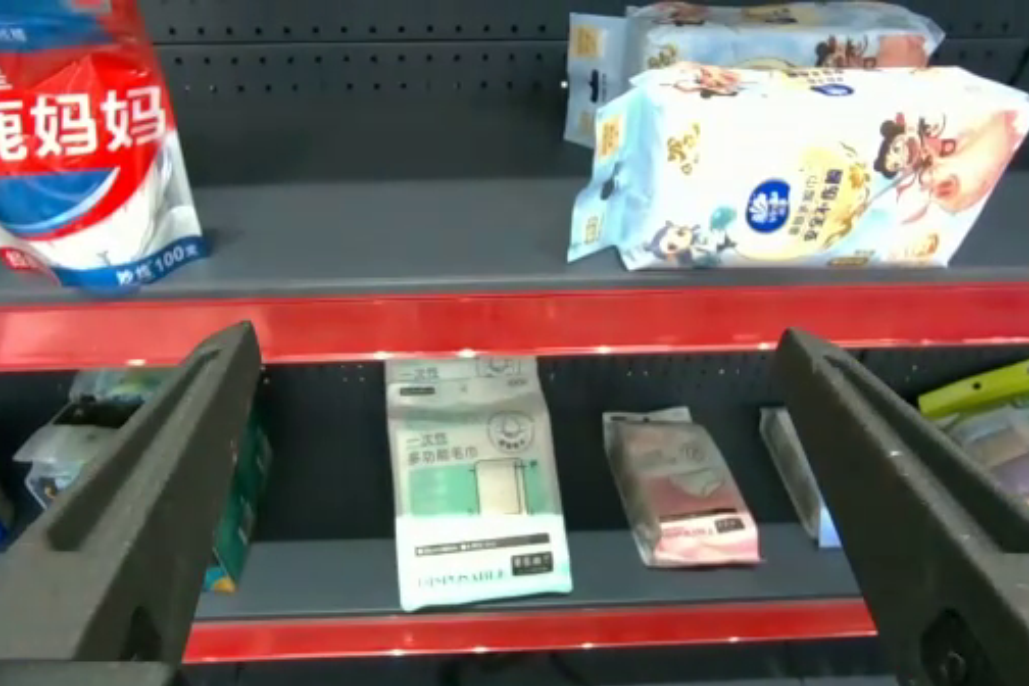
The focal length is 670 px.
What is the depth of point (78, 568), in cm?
7.8
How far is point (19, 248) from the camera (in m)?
0.400
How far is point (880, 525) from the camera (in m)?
0.098
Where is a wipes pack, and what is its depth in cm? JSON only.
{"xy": [801, 166], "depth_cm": 37.3}
